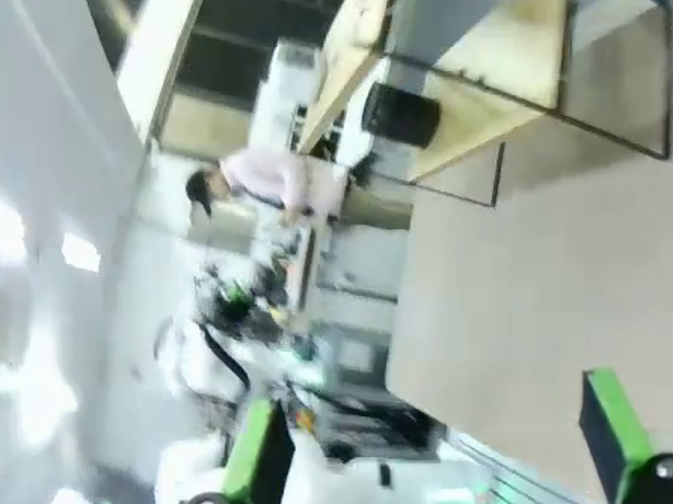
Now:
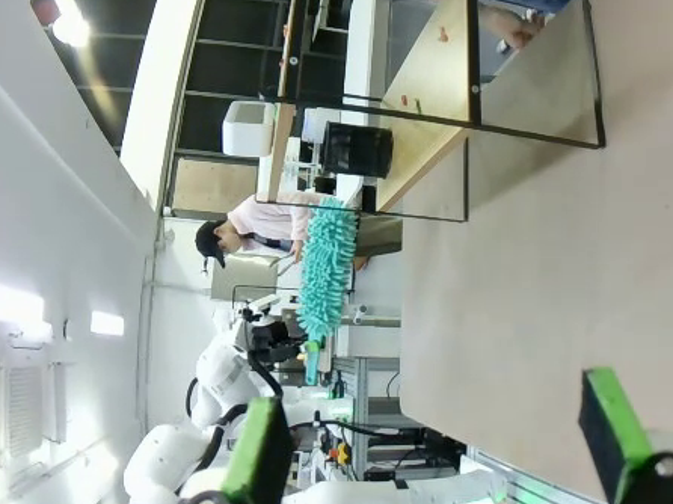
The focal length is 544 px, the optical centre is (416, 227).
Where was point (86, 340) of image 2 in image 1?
[58, 268]
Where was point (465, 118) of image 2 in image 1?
[546, 104]
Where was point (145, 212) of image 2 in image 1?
[134, 143]
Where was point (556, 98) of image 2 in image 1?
[619, 101]
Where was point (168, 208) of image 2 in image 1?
[156, 143]
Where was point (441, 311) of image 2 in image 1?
[449, 294]
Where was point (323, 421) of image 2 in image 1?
[290, 383]
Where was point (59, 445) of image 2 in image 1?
[17, 374]
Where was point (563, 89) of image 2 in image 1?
[629, 94]
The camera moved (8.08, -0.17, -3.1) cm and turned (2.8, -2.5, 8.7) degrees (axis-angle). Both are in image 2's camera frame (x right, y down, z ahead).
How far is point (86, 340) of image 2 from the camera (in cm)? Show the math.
Same point in image 1: (58, 268)
Lens distortion: too large to triangulate
Estimated depth ≈ 357.4 cm
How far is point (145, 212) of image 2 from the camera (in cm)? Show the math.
Same point in image 1: (134, 143)
Lens distortion: too large to triangulate
Estimated depth ≈ 518.3 cm
